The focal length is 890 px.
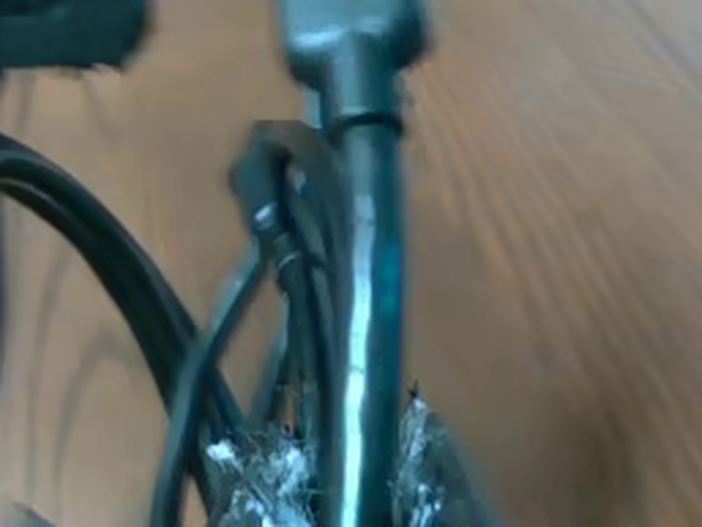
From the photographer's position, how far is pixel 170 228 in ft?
1.806

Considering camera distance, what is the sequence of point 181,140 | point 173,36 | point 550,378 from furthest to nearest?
point 173,36 → point 181,140 → point 550,378

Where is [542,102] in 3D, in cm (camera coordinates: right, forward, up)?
(13.2, 61.0, 11.2)

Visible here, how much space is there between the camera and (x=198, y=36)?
0.676 meters

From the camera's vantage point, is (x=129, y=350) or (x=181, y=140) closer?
(x=129, y=350)

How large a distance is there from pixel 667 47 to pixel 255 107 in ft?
0.995

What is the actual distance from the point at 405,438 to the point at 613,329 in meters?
0.420

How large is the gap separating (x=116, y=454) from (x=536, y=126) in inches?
13.33

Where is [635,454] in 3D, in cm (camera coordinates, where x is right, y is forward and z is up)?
(13.8, 44.0, -9.2)

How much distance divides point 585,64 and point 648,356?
0.821 ft

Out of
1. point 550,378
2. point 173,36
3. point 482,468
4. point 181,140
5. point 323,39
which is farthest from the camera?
point 173,36

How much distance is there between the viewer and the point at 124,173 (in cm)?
58.4

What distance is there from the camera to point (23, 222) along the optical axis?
1.841 ft

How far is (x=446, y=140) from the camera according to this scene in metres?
0.588

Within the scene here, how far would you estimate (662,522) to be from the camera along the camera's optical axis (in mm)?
418

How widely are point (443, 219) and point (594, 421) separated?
154 millimetres

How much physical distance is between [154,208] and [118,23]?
1.319 ft

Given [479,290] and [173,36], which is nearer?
[479,290]

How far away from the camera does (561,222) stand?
0.539 m

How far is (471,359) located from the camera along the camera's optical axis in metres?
0.480

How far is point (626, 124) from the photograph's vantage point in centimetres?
59.2

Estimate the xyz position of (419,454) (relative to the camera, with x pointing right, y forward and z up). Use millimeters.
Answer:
(6, 87, -18)

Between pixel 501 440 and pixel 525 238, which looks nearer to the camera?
pixel 501 440
